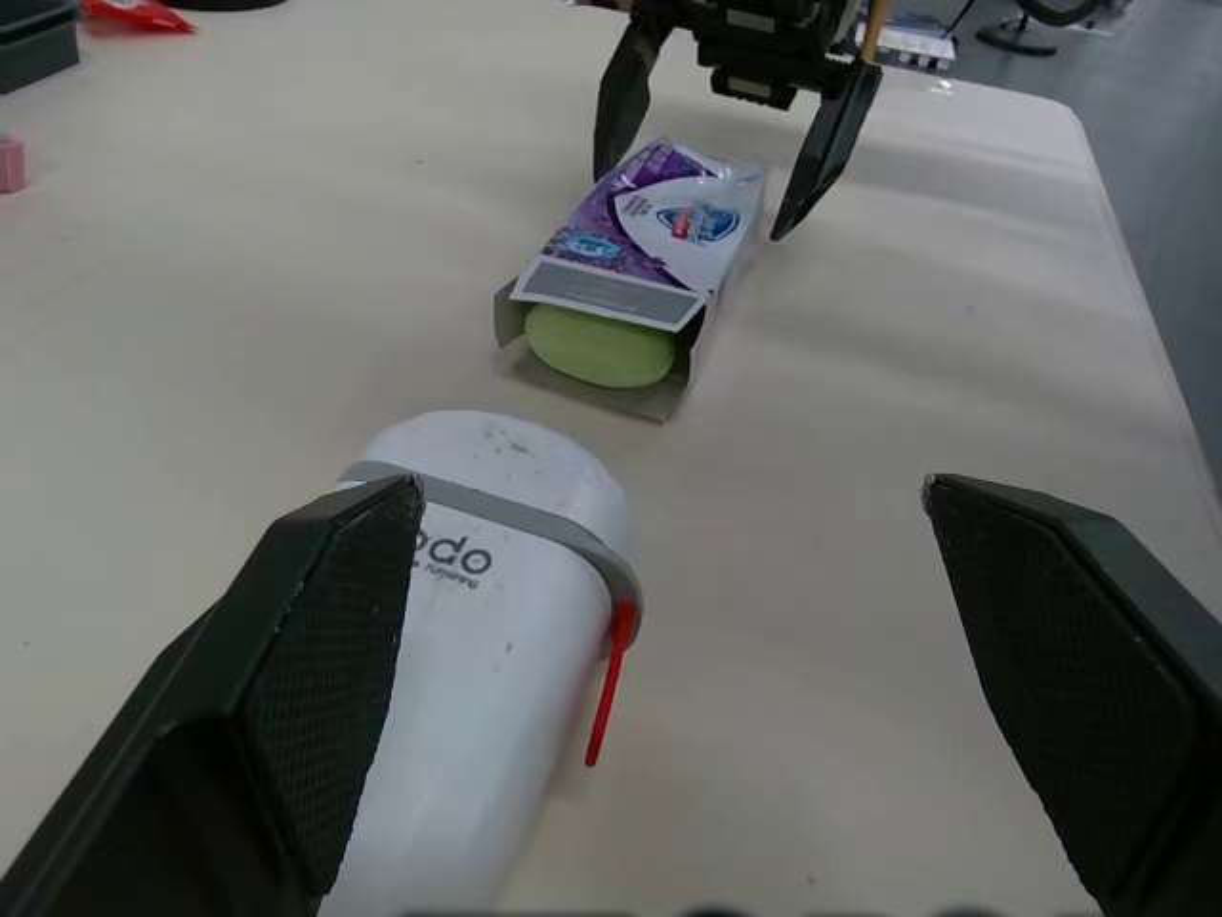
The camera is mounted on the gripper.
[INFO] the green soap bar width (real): 23 millimeters
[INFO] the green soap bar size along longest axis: 50 millimeters
